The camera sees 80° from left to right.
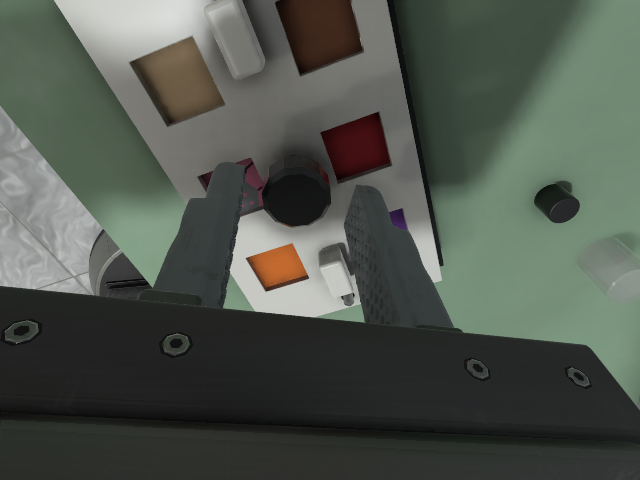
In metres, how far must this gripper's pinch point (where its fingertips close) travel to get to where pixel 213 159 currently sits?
0.044

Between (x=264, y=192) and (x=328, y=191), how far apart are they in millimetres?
25

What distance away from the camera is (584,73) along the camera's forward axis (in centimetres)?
18.4

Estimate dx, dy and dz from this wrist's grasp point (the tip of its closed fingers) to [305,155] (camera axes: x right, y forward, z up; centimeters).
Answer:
(0.3, 1.6, 2.0)

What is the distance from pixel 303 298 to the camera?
0.717 feet

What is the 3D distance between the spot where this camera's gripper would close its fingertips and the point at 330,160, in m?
0.033

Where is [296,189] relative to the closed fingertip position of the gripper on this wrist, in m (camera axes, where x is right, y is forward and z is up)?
(0.000, -0.004, 0.002)

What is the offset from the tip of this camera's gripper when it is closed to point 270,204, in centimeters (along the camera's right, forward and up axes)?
(-1.0, -0.1, -0.3)

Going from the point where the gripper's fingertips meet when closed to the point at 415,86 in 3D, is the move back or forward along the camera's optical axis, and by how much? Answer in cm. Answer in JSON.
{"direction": "forward", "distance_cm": 3.1}

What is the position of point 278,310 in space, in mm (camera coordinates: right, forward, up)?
(-24, 223, -41)

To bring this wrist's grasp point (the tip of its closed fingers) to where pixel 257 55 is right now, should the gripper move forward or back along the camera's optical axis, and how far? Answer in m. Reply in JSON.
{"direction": "back", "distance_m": 0.020}

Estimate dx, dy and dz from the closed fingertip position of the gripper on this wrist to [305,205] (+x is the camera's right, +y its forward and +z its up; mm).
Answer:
(3, 0, -4)

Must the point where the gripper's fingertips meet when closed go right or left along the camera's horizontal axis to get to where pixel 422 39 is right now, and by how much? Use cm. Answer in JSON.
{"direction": "right", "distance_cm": 5.5}

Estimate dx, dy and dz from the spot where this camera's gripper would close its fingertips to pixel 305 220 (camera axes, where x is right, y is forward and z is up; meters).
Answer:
(0.003, 0.004, -0.009)

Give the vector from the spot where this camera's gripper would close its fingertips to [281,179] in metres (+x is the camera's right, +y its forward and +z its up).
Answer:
(-0.006, -0.007, 0.006)

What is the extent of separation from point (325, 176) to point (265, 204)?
0.087ft

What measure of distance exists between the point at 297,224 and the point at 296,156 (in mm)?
27

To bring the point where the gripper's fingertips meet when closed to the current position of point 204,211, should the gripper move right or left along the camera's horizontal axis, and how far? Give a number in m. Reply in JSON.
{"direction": "left", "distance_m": 0.024}

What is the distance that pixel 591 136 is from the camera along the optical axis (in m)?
0.204

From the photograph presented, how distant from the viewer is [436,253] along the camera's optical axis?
0.206 m
